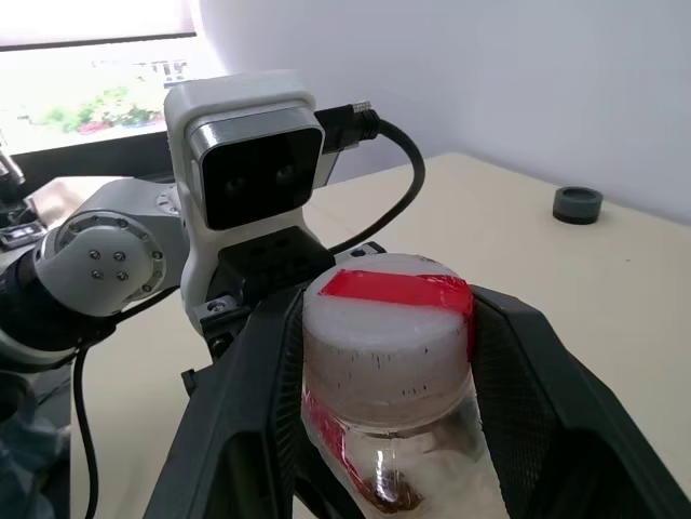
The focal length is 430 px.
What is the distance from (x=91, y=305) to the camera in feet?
0.77

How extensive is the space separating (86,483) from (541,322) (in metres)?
0.34

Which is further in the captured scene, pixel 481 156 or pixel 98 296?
pixel 481 156

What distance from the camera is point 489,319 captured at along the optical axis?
0.08 meters

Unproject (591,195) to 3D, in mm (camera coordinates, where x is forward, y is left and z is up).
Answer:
(586, -351, 92)

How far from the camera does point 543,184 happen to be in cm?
70.3

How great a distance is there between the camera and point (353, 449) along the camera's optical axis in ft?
0.32

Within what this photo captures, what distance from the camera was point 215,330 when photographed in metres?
0.15

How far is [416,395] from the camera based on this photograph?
0.276 feet

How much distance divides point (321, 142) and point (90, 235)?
0.463 ft

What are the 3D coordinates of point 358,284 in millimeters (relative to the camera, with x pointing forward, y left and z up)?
(95, -4, -5)

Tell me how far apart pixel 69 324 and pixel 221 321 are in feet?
0.49

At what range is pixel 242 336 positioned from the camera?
0.08m

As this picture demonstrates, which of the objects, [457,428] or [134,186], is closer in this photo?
[457,428]

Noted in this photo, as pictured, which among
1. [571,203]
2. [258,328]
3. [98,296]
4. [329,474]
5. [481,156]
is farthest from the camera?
[481,156]

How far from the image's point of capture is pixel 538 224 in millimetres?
588

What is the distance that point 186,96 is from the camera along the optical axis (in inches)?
4.99

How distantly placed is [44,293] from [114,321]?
0.04 m

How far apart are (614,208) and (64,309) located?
2.229 ft

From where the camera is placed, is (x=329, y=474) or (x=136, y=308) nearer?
(x=329, y=474)

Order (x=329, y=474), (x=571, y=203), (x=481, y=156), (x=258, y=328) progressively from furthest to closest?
(x=481, y=156), (x=571, y=203), (x=329, y=474), (x=258, y=328)

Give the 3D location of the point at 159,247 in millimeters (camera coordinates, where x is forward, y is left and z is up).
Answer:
(225, 96, 8)
